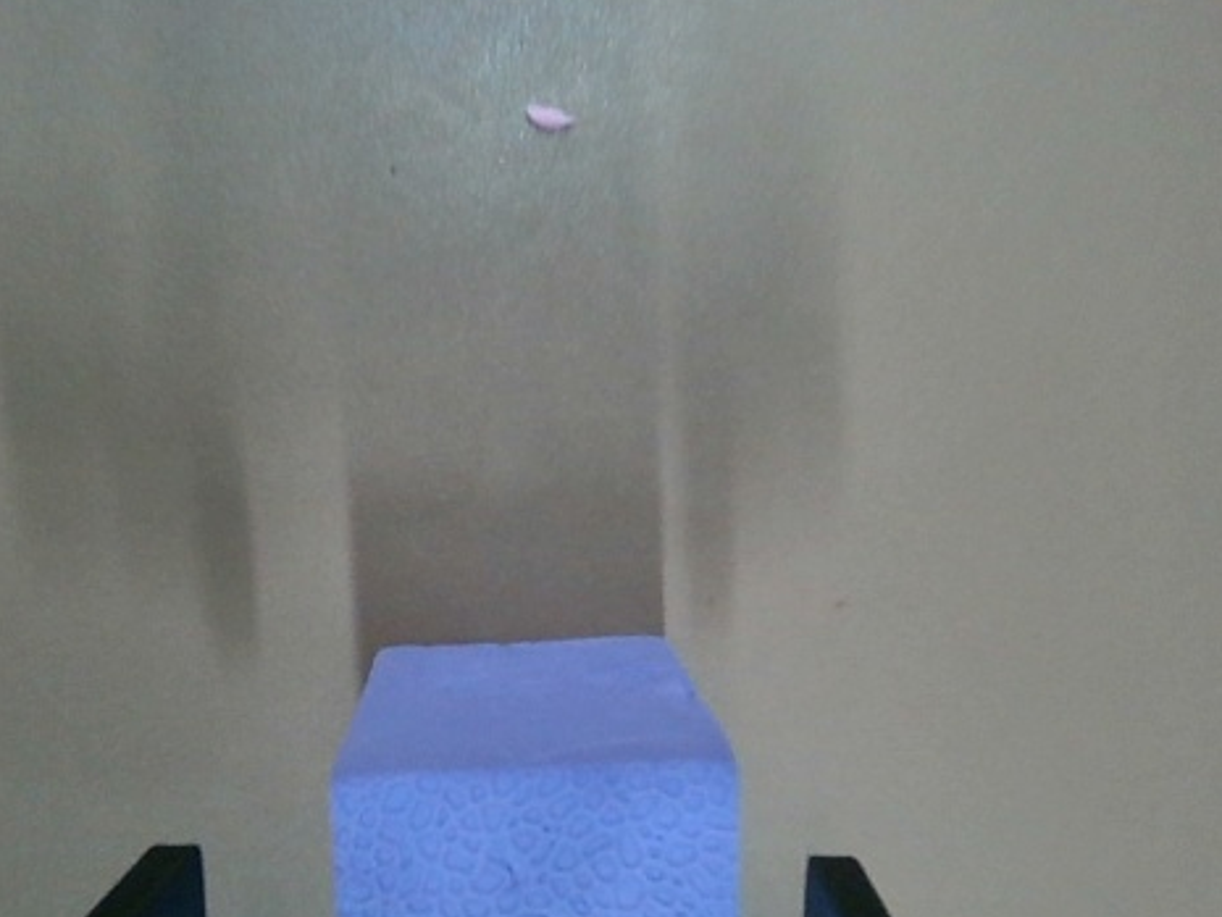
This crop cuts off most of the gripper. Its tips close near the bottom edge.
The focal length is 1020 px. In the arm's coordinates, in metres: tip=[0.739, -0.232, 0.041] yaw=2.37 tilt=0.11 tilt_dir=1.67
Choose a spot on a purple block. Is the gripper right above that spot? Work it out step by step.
Purple block: pixel (537, 797)
Spot straight below the gripper: (506, 906)
Error right in the picture: about 0.005 m
Error up in the picture: about 0.025 m
Picture right, in the arm's axes = (cos(yaw), sin(yaw)) = (cos(2.37), sin(2.37)) = (-0.717, 0.697)
Picture up, in the arm's axes = (-sin(yaw), cos(yaw)) = (-0.697, -0.717)
Move = error right * picture right + error up * picture up = 0.005 * (-0.717, 0.697) + 0.025 * (-0.697, -0.717) = (-0.021, -0.014) m
Target = tip + move = (0.739, -0.232) + (-0.021, -0.014) = (0.718, -0.246) m
Distance to move = sqrt((-0.021)^2 + (-0.014)^2) = 0.025 m
Lined up (within 0.02 m)? 0.025 >= 0.02, so no
